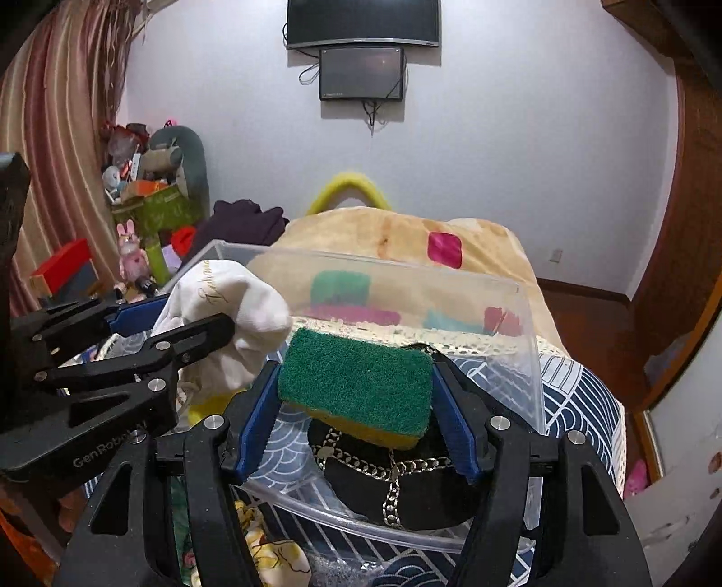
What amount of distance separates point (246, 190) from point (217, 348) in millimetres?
1604

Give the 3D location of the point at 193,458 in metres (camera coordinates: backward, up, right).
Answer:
(-0.056, -0.042, -0.042)

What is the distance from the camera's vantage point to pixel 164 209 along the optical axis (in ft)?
3.950

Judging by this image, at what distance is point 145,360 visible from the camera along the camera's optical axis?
85mm

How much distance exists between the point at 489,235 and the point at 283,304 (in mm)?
680

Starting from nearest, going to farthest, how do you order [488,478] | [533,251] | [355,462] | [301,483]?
[488,478]
[355,462]
[301,483]
[533,251]

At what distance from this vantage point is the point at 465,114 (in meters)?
1.043

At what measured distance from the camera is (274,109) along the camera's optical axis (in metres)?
1.169

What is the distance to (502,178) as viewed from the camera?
1189 mm

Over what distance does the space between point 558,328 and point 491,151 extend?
1.005 m

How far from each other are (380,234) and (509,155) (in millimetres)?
1034

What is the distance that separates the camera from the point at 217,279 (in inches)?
5.05

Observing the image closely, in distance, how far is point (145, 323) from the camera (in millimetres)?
132

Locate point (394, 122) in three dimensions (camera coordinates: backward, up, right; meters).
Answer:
(-1.143, 0.861, 0.199)

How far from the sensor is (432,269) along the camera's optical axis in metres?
0.179

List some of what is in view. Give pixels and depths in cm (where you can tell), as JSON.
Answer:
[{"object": "bin", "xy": [528, 342], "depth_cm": 13.2}, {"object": "metal chain", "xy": [397, 473]}]

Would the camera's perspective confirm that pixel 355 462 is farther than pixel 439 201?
No

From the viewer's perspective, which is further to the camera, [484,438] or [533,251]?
[533,251]
